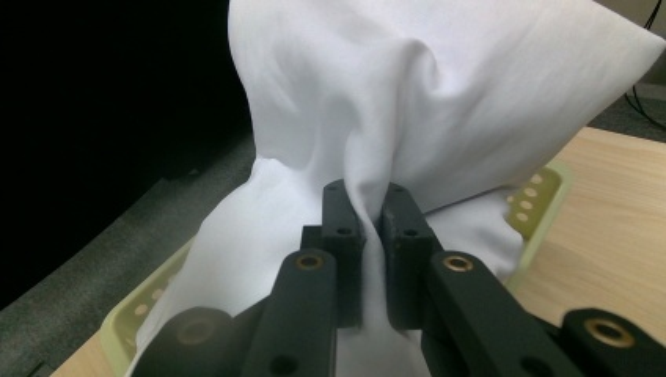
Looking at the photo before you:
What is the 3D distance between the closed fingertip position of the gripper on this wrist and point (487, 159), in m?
0.047

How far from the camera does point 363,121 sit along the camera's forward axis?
94 millimetres

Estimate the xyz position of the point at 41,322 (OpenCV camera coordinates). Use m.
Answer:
(-0.978, 0.451, 1.143)

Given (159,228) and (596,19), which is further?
(159,228)

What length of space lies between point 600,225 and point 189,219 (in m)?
1.311

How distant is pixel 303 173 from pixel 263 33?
57 millimetres

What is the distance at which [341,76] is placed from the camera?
0.097 m

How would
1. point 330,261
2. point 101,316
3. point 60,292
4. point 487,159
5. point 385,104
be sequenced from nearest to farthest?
point 330,261, point 385,104, point 487,159, point 101,316, point 60,292

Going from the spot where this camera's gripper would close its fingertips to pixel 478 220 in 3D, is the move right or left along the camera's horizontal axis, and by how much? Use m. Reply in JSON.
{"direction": "right", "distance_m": 0.044}

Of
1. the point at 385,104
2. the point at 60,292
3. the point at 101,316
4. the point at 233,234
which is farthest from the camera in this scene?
the point at 60,292

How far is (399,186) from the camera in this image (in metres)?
0.105

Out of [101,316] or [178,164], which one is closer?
[101,316]

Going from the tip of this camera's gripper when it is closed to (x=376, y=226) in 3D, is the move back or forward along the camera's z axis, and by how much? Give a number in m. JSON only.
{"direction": "back", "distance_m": 0.018}

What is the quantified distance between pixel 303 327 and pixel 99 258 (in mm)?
1520

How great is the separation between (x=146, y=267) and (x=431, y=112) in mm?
1350

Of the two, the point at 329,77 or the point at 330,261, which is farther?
the point at 329,77

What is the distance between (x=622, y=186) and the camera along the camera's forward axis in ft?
1.026

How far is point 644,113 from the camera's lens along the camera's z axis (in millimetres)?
1174

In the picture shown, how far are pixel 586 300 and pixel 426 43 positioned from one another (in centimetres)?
25.8

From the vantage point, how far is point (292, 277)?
6.5 cm

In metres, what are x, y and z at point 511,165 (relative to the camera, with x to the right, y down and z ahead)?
(0.063, -0.008, 0.119)

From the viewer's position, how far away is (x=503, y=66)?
97 millimetres

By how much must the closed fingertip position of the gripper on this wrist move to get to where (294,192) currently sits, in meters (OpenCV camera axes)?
(-0.025, -0.007, 0.035)

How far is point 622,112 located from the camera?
3.915ft

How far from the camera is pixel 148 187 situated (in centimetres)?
134.3

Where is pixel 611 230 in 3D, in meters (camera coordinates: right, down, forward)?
(0.239, 0.035, 0.288)

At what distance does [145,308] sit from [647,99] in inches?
65.30
